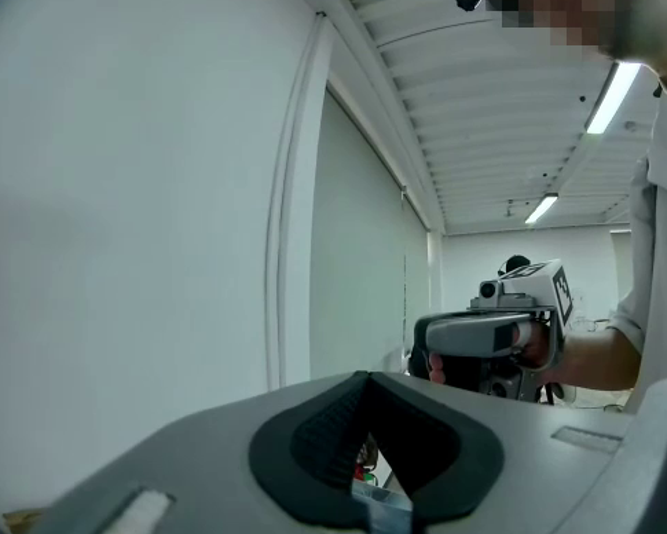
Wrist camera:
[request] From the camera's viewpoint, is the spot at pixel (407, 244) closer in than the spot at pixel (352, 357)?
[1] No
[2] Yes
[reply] [1]
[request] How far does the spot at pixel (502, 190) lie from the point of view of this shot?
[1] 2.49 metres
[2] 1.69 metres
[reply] [1]
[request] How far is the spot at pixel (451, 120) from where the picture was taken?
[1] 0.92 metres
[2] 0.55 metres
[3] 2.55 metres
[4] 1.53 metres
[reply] [4]
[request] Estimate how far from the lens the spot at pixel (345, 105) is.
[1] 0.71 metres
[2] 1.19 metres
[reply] [2]
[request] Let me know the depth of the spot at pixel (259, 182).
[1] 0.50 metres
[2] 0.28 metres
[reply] [1]
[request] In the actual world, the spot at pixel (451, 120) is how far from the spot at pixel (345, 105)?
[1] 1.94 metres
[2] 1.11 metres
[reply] [2]
